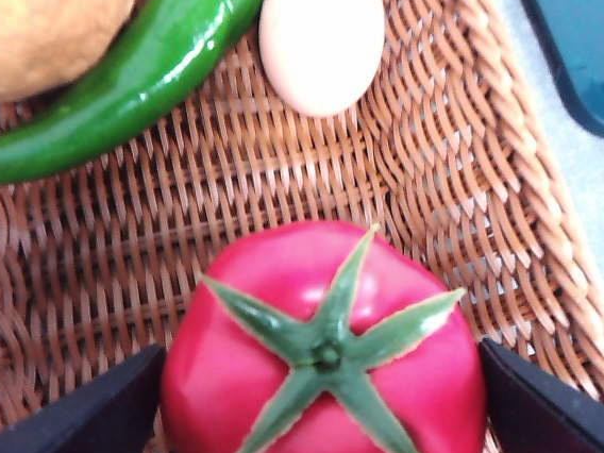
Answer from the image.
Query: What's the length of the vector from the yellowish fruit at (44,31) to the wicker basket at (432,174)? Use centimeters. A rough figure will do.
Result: 12 centimetres
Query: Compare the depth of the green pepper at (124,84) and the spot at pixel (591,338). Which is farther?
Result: the green pepper at (124,84)
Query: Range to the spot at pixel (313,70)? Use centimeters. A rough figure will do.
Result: 16 centimetres
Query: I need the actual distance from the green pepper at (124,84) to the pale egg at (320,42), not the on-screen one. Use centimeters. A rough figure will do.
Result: 7 centimetres
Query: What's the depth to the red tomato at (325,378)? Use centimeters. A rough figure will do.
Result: 9 centimetres
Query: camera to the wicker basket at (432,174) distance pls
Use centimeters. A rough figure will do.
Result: 17 centimetres
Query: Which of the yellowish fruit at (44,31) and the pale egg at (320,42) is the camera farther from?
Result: the pale egg
